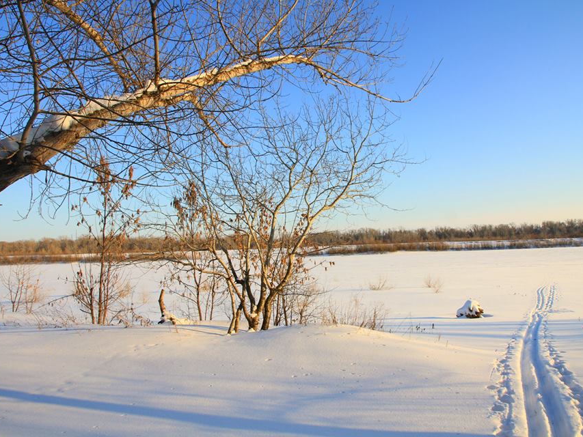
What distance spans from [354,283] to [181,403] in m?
19.3

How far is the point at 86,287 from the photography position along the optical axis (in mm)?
11062

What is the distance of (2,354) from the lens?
5131 mm

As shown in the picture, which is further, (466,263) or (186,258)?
(466,263)

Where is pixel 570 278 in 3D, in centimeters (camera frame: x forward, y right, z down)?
(2126, 1445, 310)

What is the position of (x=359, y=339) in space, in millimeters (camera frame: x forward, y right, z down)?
(5614, 921, 1640)

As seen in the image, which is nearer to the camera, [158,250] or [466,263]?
[158,250]

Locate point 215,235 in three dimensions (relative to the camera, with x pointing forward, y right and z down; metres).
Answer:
(7.22, -1.32, 0.29)

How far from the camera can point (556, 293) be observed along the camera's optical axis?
53.8 ft

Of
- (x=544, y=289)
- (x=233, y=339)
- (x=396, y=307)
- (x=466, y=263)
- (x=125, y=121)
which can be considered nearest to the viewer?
(x=125, y=121)

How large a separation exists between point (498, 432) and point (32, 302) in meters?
15.0

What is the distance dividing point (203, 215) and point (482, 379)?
488cm

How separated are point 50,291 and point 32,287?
5.58 m

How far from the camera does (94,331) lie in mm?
6292

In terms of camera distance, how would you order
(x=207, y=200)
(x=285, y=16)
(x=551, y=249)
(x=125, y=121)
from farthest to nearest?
1. (x=551, y=249)
2. (x=207, y=200)
3. (x=285, y=16)
4. (x=125, y=121)

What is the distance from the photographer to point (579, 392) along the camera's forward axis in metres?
4.16

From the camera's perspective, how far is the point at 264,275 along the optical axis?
721 centimetres

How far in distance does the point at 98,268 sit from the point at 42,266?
28.9 meters

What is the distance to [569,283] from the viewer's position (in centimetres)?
1944

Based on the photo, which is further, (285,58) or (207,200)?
(207,200)

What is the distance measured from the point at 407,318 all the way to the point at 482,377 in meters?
7.71

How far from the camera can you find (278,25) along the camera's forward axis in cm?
434

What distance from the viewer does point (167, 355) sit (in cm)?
496
